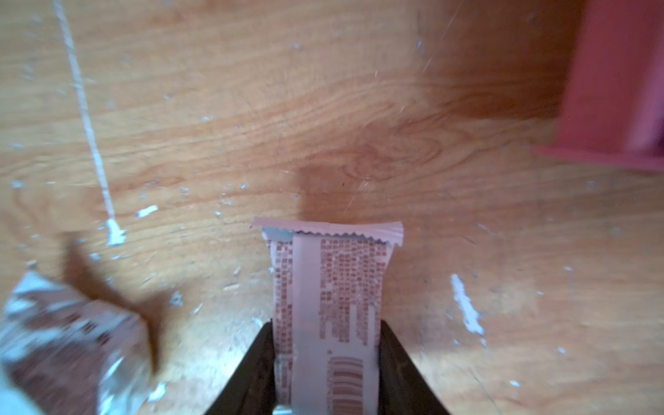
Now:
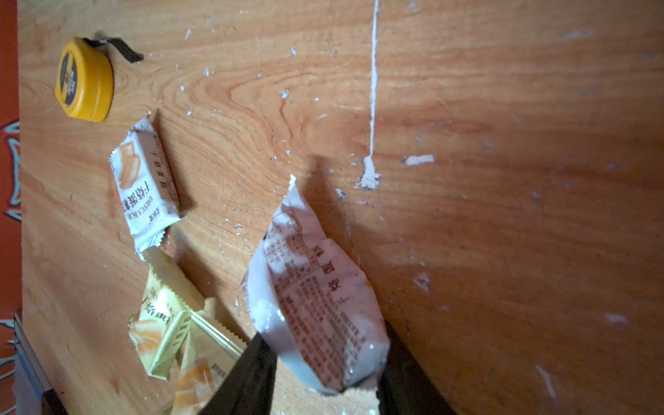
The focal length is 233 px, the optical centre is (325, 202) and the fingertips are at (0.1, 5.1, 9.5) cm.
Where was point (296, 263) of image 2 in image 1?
[41, 338]
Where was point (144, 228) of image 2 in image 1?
out of view
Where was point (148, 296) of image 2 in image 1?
out of view
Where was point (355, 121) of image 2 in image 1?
[91, 193]
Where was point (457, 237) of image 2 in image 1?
[187, 256]
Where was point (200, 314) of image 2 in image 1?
out of view
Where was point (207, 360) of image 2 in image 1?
out of view
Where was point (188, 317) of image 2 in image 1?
out of view
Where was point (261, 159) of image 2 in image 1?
[6, 251]
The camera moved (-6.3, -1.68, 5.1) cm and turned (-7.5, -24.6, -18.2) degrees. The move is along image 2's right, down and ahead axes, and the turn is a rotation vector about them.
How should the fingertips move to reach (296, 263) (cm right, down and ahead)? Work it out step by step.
In image 1: (41, 338)
Lens distortion: small
With the camera's turn undone = (41, 338) rotated by (7.5, 24.6, 18.2) degrees = (202, 216)
Shift in x = 202 - 296 = -94 px
Pixels from centre = 202 - 325 = -123 px
Depth = (focal length * move right - pixels from centre * move ahead) / shift = (233 * (-6.3) - (-123) * 5.1) / (-94) = (-1467.9 - (-627.3)) / (-94) = -840.6 / (-94) = 8.9 cm
Right of the camera = (x - centre x) * depth / focal length = (296 - 325) * 8.9 / 233 = -1.1 cm
Down from the camera = (y - centre y) * depth / focal length = (263 - 202) * 8.9 / 233 = 2.3 cm
From the fingertips = (right, down, depth) - fingertips = (-1.1, 2.3, 8.9) - (0.1, 5.1, 9.5) = (-1.2, -2.8, -0.6) cm
Would closing now pinch that exact spot? no
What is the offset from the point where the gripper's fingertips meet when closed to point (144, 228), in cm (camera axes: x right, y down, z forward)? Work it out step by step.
In image 1: out of view, so can't triangulate
Estimated depth ~ 15.5 cm
Right of the camera = (x - centre x) * depth / focal length = (144 - 325) * 15.5 / 233 = -12.0 cm
Down from the camera = (y - centre y) * depth / focal length = (228 - 202) * 15.5 / 233 = 1.7 cm
From the fingertips = (right, down, depth) - fingertips = (-12.0, 1.7, 15.5) - (0.1, 5.1, 9.5) = (-12.1, -3.4, 6.0) cm
Would closing now pinch that exact spot? no
